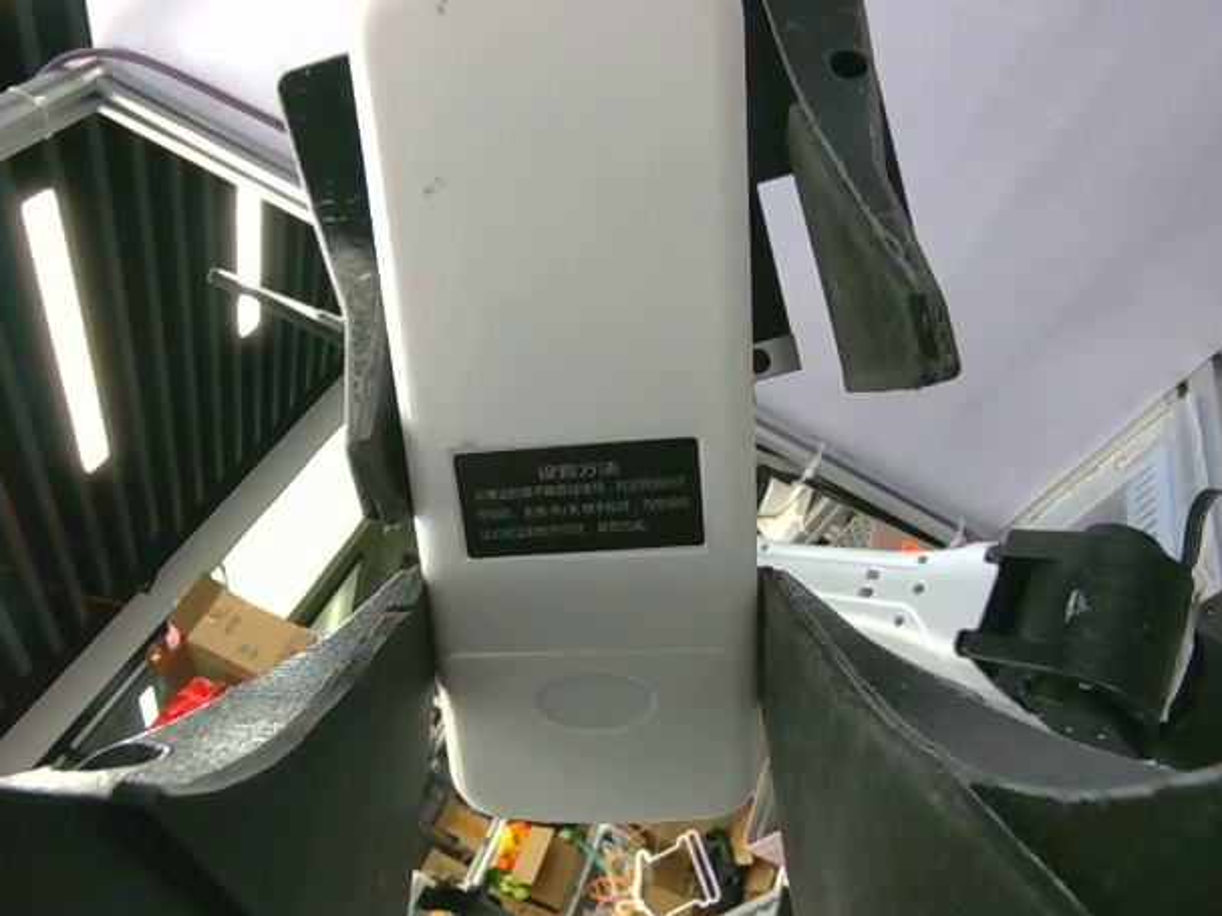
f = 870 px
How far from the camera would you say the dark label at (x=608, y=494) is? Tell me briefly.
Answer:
In this image, the depth of the dark label at (x=608, y=494) is roughly 13.0 centimeters.
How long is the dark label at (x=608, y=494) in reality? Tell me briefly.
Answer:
The length of the dark label at (x=608, y=494) is about 3.6 centimeters.
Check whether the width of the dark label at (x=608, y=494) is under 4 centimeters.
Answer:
yes
